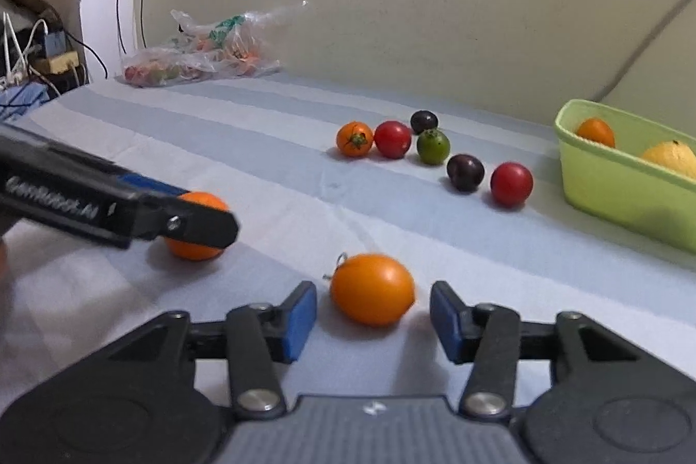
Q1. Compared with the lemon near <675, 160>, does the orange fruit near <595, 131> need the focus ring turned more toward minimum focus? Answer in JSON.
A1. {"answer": "no"}

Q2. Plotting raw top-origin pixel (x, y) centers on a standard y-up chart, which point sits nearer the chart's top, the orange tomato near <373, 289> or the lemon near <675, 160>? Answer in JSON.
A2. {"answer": "the orange tomato"}

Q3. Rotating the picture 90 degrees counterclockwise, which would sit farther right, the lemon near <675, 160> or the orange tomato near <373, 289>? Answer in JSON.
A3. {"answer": "the orange tomato"}

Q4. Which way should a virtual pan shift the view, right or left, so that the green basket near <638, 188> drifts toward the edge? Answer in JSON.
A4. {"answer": "left"}

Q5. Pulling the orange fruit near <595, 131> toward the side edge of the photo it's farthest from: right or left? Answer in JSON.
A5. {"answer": "left"}

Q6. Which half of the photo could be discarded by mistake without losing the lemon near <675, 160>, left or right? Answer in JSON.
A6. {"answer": "left"}

